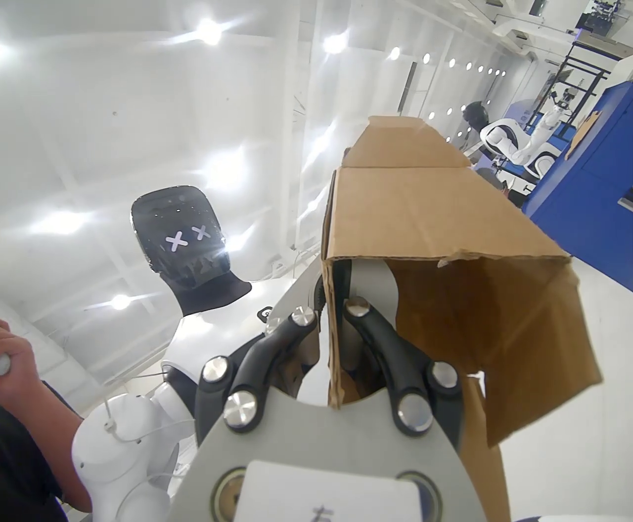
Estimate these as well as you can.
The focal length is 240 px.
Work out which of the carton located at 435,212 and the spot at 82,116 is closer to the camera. The carton located at 435,212
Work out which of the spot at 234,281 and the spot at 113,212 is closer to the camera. The spot at 234,281
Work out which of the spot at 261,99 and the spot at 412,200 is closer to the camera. The spot at 412,200
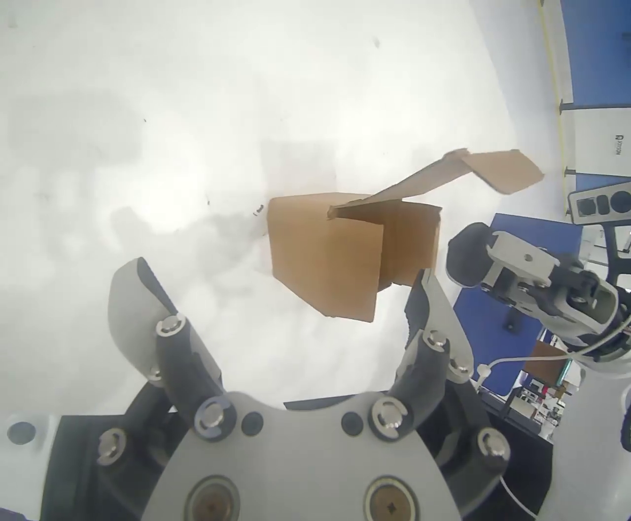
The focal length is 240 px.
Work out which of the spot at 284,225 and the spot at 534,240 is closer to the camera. The spot at 284,225
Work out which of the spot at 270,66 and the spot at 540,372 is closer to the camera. The spot at 270,66
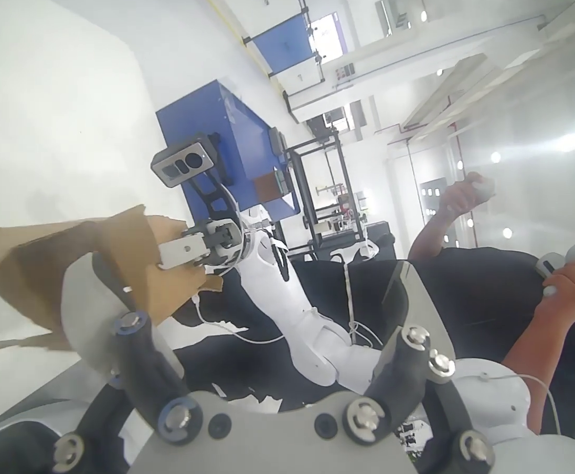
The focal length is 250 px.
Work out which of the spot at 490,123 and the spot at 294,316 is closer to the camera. The spot at 294,316
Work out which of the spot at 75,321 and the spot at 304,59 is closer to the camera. The spot at 75,321
